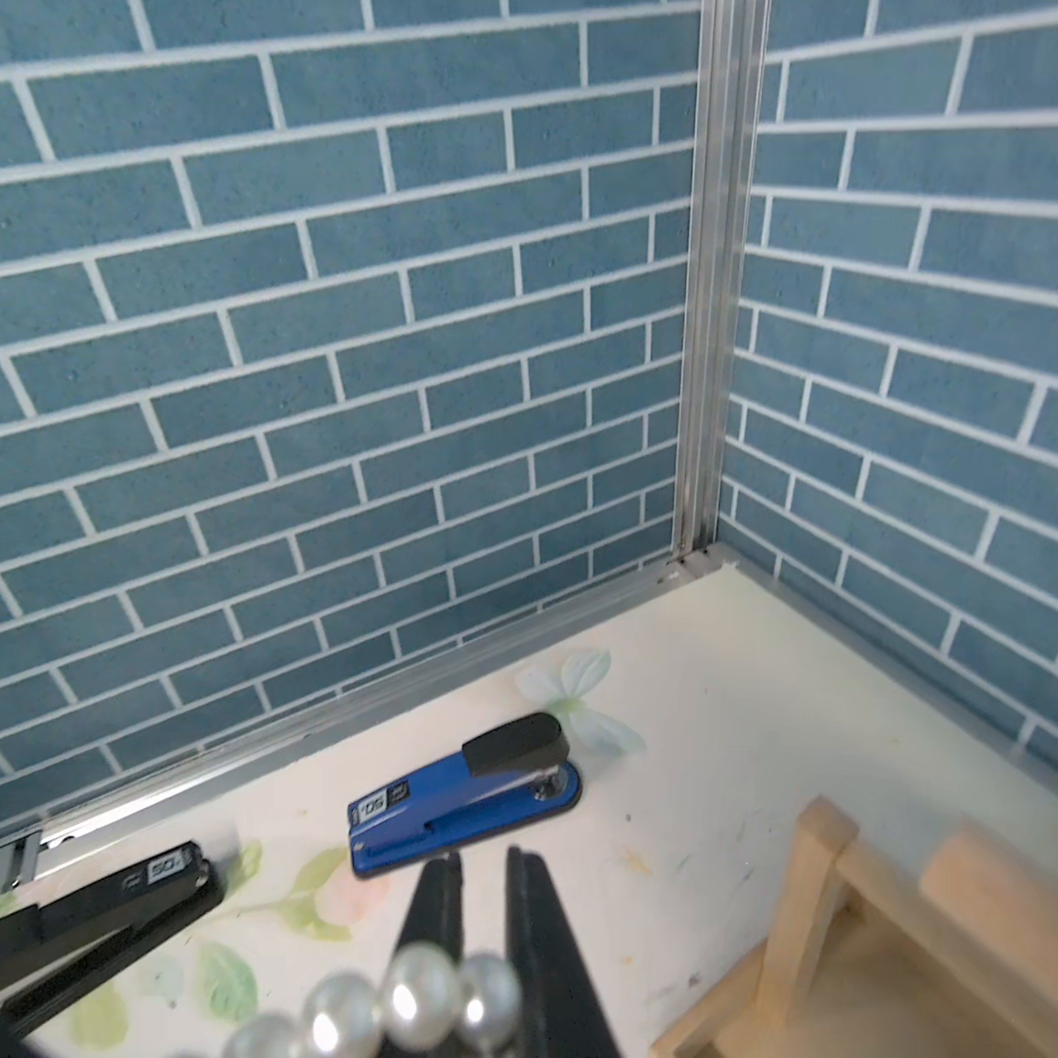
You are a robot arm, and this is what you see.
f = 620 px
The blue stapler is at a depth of 39.7cm.
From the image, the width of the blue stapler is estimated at 5.5cm.
